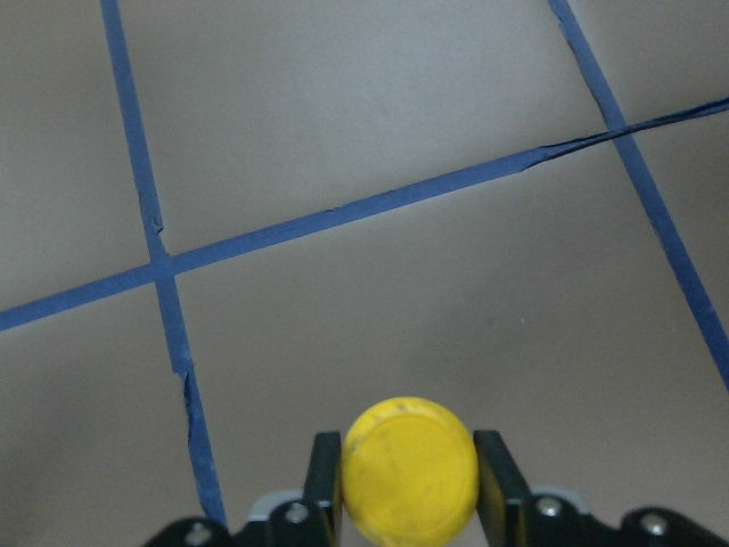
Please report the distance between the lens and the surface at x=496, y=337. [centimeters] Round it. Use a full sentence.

Seen from the camera, the surface at x=496, y=337 lies at a depth of 24 centimetres.

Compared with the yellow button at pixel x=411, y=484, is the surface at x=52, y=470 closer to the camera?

No.

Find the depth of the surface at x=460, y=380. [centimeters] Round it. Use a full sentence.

The z-distance from the camera to the surface at x=460, y=380 is 24 centimetres.

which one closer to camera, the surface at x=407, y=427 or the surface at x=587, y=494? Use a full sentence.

Of the surface at x=407, y=427 and the surface at x=587, y=494, the camera is closer to the surface at x=407, y=427.

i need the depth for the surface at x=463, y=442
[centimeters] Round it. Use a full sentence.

From the lens, the surface at x=463, y=442 is about 14 centimetres away.

